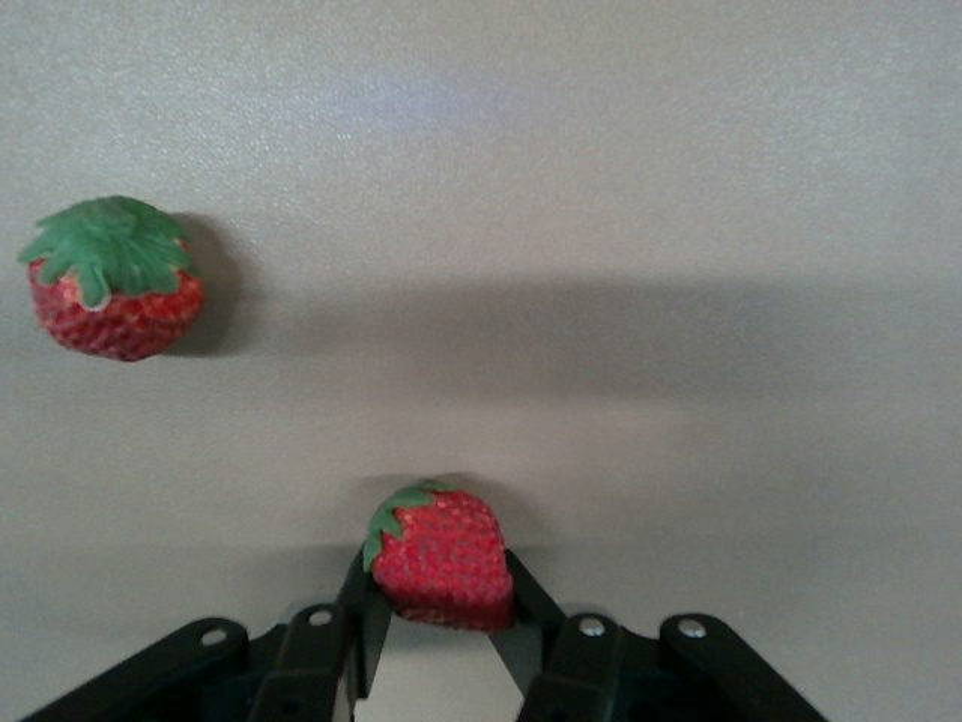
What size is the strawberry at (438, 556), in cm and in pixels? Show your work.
True span ~ 3.3 cm
Edges: (438, 482), (438, 624)
Apparent span = 624 - 482 = 142 px
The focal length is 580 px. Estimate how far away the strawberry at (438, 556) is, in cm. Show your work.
Depth = focal length * true span / apparent span = 580 * 3.3 / 142 = 13.5 cm
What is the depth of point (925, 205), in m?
0.14
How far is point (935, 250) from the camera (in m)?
0.14
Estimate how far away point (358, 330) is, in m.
0.14
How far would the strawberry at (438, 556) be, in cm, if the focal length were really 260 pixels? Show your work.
Depth = focal length * true span / apparent span = 260 * 3.3 / 142 = 6.0 cm
